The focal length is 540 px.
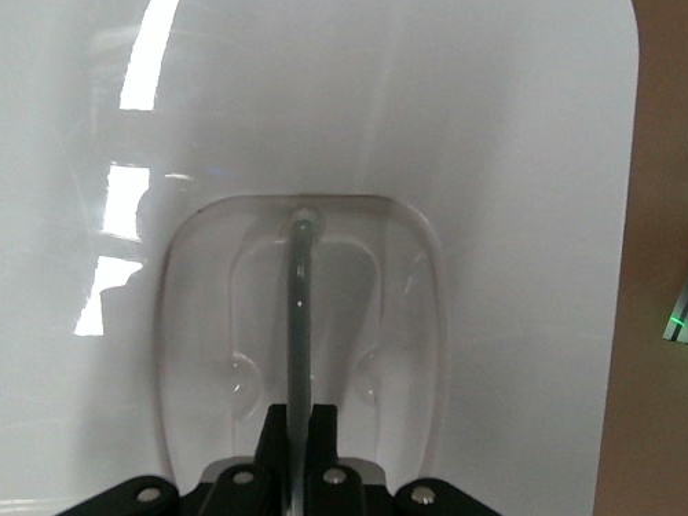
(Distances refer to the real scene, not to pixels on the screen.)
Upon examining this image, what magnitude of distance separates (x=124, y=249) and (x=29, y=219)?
3.2 centimetres

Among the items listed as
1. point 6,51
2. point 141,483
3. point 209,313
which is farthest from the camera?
point 209,313

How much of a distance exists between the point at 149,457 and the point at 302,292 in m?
0.092

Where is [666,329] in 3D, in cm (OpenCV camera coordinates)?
(28.3, 6.3, 47.3)

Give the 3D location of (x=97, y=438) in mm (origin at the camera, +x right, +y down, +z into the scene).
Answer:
(-93, 68, 201)

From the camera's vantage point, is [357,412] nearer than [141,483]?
No

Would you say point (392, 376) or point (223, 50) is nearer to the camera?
point (223, 50)

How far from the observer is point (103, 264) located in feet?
0.610

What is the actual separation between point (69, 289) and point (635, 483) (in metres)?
0.527

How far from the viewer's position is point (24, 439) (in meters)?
0.193

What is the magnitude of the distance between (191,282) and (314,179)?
2.35 inches

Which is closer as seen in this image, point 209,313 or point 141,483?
point 141,483

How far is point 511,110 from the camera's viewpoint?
195mm

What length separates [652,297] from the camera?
18.18 inches

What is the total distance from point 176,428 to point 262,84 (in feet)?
0.442

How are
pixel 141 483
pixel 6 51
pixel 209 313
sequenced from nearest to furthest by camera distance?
pixel 141 483 → pixel 6 51 → pixel 209 313

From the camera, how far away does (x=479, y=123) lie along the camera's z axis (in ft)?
0.645

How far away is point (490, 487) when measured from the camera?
0.795 ft

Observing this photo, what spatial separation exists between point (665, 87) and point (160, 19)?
39.0 cm

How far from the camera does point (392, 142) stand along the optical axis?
197 mm

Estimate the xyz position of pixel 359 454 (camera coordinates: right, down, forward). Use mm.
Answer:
(6, 82, 226)

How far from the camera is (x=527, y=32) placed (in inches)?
7.28

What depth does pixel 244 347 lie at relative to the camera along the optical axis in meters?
0.206
